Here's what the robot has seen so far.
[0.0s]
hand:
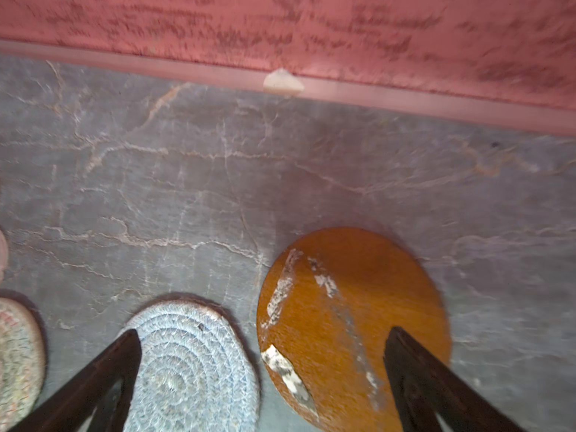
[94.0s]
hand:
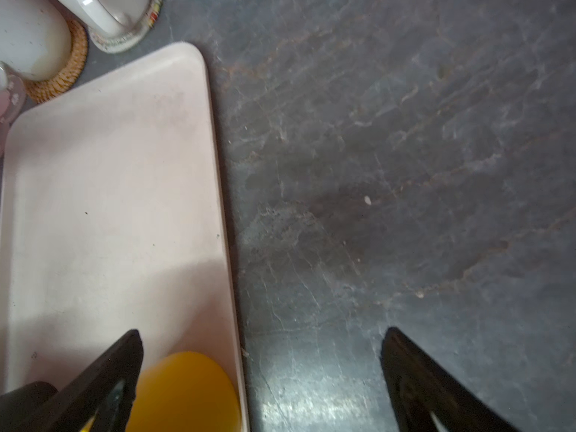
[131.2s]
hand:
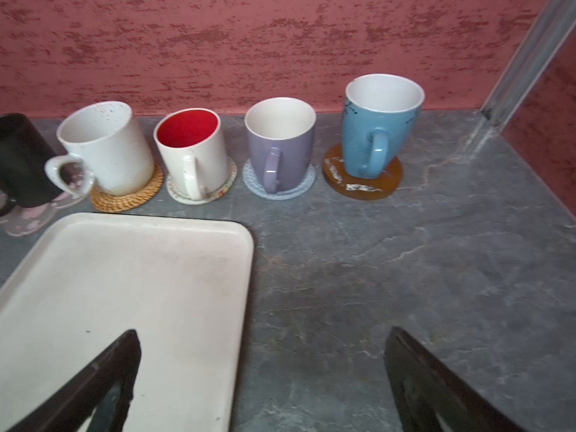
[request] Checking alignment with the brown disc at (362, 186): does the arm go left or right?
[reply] right
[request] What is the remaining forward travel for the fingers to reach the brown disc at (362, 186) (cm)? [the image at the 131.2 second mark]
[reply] 24.4 centimeters
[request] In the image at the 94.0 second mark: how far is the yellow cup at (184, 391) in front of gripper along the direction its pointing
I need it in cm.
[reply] 2.5 centimeters
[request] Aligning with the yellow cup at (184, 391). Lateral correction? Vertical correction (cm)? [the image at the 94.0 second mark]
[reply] left 4.3 centimeters, then down 7.4 centimeters
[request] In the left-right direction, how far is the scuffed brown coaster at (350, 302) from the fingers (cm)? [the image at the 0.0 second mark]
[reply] right 5.8 centimeters
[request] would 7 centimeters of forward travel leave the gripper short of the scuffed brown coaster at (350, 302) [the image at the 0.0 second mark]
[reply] no
